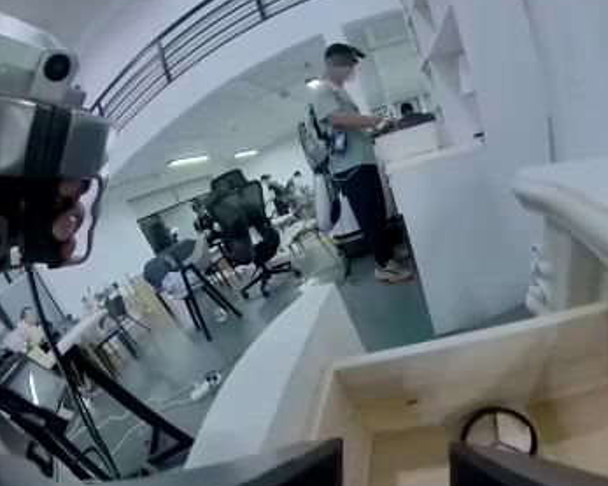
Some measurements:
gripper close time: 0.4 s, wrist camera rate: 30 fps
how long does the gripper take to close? the gripper takes 0.4 s to close.
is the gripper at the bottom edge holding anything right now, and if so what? no, the gripper doesn't seem to be holding anything.
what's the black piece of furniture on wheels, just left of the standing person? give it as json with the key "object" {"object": "office chair"}
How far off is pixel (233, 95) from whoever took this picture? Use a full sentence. The scene depth at pixel (233, 95) is 389.7 cm.
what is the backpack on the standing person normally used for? it's used for carrying things around on your back.
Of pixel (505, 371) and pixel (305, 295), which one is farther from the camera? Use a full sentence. As for pixel (305, 295) and pixel (505, 371), the farther away is pixel (305, 295).
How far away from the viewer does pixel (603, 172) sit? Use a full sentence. Pixel (603, 172) has a depth from the camera of 12.8 cm.
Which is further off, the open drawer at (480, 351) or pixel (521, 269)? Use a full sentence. Of the open drawer at (480, 351) and pixel (521, 269), the more remote from the camera is pixel (521, 269).
